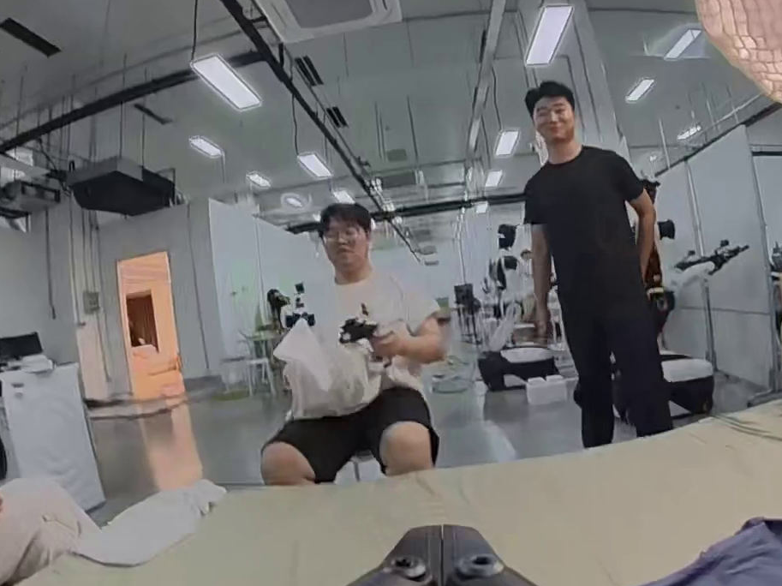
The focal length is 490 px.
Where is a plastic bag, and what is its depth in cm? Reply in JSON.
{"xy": [331, 377], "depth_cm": 150.3}
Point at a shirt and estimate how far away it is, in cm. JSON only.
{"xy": [577, 199], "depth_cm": 197.8}
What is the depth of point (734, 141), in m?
2.73
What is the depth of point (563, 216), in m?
2.04
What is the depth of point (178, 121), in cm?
678.9
